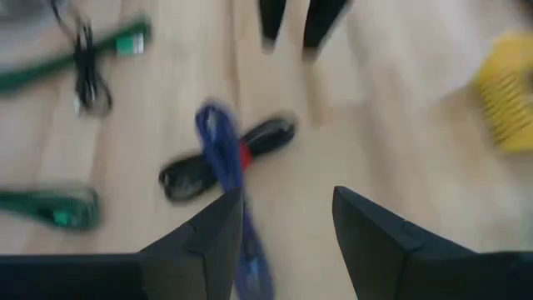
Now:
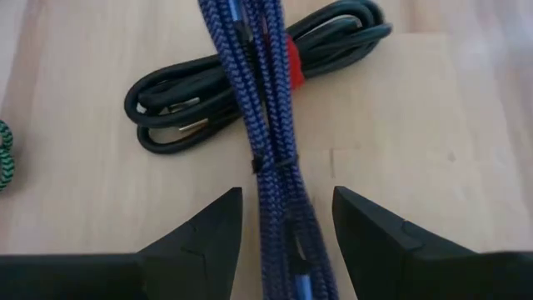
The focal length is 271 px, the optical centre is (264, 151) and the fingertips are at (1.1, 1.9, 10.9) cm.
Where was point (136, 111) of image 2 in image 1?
[164, 182]
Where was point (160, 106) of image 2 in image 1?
[176, 178]
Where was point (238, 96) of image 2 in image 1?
[216, 173]
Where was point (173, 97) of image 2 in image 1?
[183, 173]
